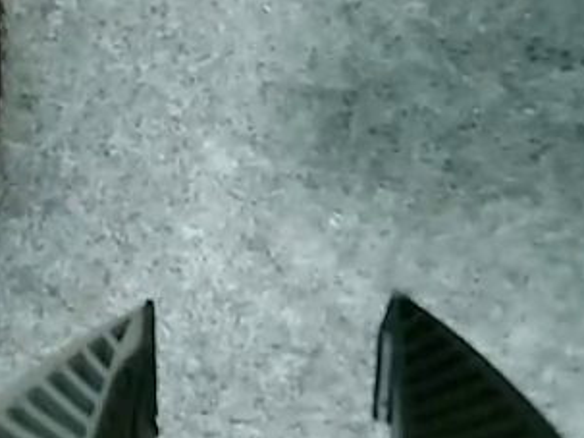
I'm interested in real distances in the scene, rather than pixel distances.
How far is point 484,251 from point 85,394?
0.076m

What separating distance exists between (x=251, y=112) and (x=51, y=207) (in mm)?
44

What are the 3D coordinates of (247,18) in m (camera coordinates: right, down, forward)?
(-0.008, -0.034, 0.148)

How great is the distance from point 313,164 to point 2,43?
0.201 ft

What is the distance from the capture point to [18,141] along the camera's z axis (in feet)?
0.530

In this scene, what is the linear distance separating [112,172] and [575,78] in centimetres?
8.1

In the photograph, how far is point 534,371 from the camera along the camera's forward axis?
15.8 cm

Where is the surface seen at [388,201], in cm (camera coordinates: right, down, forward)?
(1.7, -0.3, 15.3)

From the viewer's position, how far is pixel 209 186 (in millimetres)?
158

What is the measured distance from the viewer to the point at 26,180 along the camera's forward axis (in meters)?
0.164

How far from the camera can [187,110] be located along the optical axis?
0.506 ft

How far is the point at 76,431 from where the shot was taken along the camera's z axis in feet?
0.321

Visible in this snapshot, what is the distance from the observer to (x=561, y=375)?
15.8cm

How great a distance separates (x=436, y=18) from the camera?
0.144 meters

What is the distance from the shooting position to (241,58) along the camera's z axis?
0.150 metres

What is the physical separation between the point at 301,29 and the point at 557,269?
2.31 inches

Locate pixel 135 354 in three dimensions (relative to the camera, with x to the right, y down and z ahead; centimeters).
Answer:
(-2.0, 1.8, 11.6)
